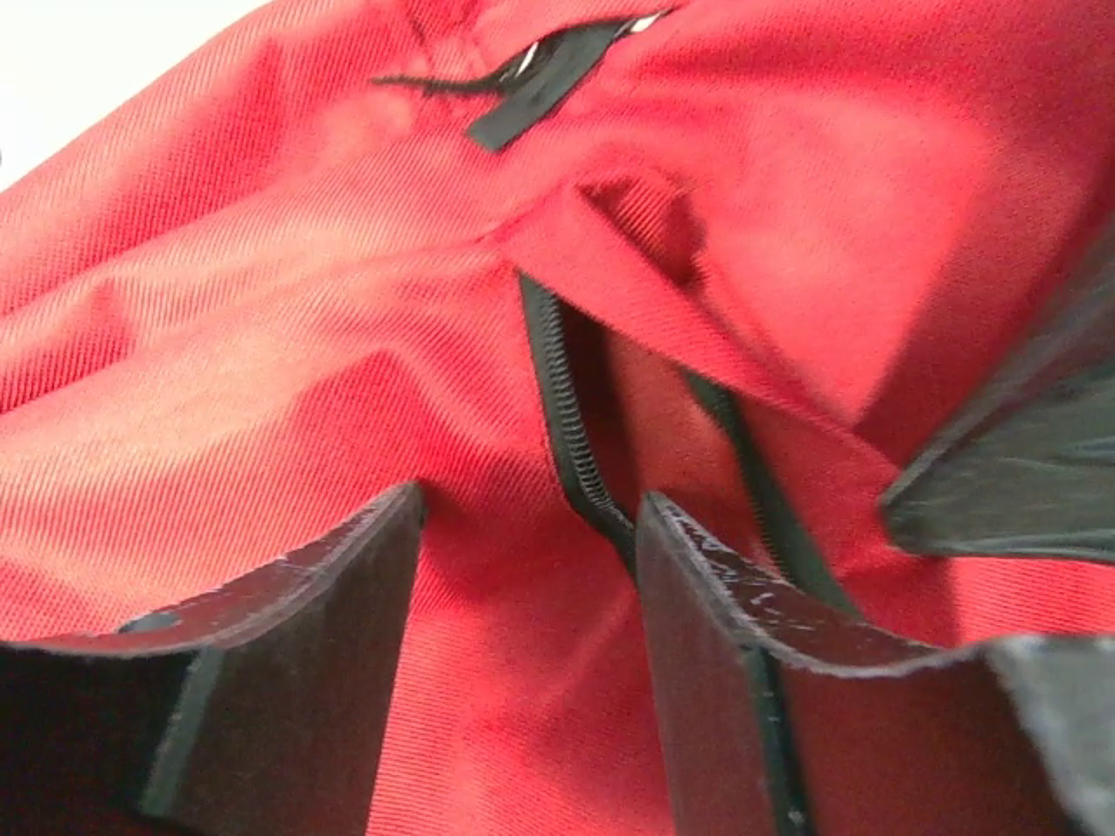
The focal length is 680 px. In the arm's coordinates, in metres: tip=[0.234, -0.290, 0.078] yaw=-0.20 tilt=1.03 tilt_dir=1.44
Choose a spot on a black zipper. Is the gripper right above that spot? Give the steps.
Black zipper: at (567, 401)
Spot straight below the gripper: (527, 503)
Error right in the picture ≈ 0.011 m
Error up in the picture ≈ 0.018 m
Picture right, in the arm's axes = (cos(yaw), sin(yaw)) = (cos(-0.20), sin(-0.20)) = (0.980, -0.199)
Picture up, in the arm's axes = (-sin(yaw), cos(yaw)) = (0.199, 0.980)
Move = error right · picture right + error up · picture up = 0.011 · (0.980, -0.199) + 0.018 · (0.199, 0.980) = (0.014, 0.015) m
New position = tip + move = (0.234, -0.290) + (0.014, 0.015) = (0.248, -0.275) m
Distance to move = √(0.014² + 0.015²) = 0.021 m
Lined up (within 0.02 m)? 0.021 ≥ 0.02, so no
